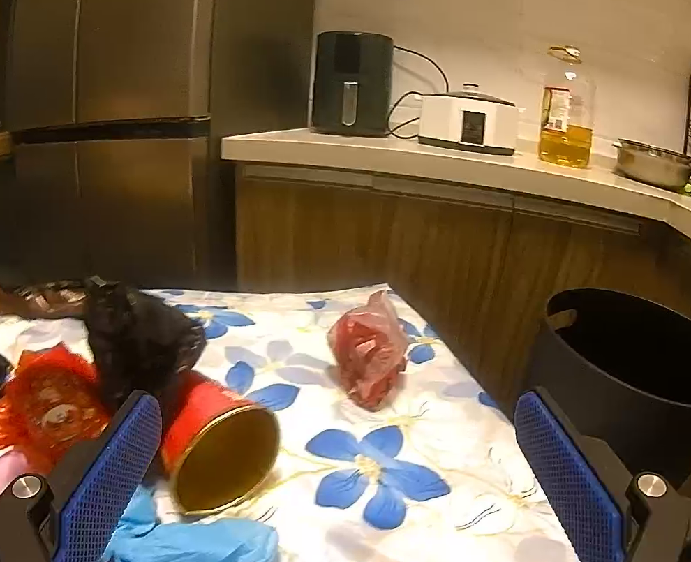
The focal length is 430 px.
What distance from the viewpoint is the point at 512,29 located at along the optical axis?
1121mm

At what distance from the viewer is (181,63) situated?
0.735 metres

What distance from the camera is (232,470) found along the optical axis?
242mm

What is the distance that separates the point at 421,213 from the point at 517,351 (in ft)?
1.250

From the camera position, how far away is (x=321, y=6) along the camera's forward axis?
4.050 feet

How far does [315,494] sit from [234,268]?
2.792 ft

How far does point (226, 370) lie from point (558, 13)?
1.399 m

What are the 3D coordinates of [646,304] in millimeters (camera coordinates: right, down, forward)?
(345, 28, 406)

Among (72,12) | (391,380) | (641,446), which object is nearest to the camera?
(641,446)

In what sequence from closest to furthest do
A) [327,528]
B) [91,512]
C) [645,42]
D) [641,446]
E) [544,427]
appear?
1. [91,512]
2. [544,427]
3. [327,528]
4. [641,446]
5. [645,42]

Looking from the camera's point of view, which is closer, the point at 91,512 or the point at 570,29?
the point at 91,512

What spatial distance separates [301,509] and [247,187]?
2.659 ft

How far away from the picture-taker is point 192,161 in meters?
0.817

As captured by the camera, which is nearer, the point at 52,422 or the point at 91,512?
the point at 91,512

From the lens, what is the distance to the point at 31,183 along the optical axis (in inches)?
37.62

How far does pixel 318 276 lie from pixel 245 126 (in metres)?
0.411

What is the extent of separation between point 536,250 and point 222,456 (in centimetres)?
77.1

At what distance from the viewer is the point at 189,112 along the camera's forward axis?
774mm

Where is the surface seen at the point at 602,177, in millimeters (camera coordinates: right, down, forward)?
(582, -231, 830)

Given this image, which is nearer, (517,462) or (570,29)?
(517,462)

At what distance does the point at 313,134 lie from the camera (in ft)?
3.564

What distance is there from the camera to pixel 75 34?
0.760 meters

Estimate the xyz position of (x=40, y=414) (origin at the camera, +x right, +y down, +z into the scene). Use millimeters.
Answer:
(-167, 74, 185)
